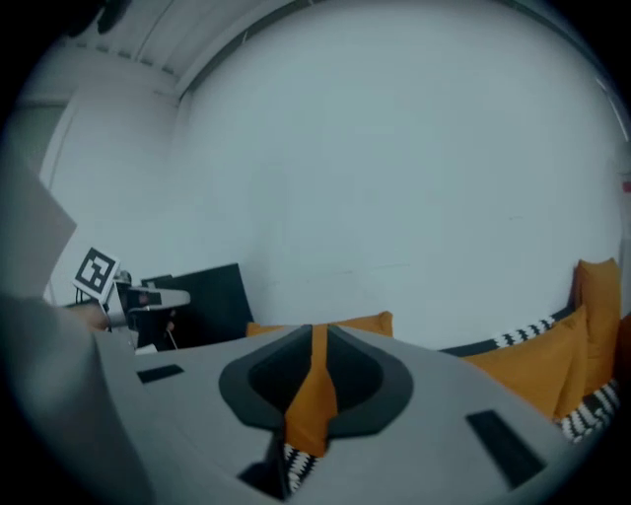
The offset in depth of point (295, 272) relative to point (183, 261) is -337mm.
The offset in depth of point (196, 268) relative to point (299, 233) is 289mm.
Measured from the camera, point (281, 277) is 536mm away.
